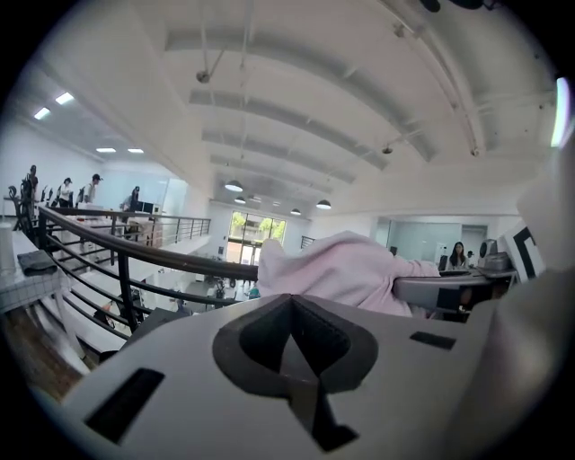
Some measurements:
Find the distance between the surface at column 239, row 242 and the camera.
21.7 feet
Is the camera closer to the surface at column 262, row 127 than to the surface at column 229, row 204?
Yes
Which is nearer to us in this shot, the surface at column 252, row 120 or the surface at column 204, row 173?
The surface at column 252, row 120
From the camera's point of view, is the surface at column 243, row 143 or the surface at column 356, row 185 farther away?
The surface at column 356, row 185
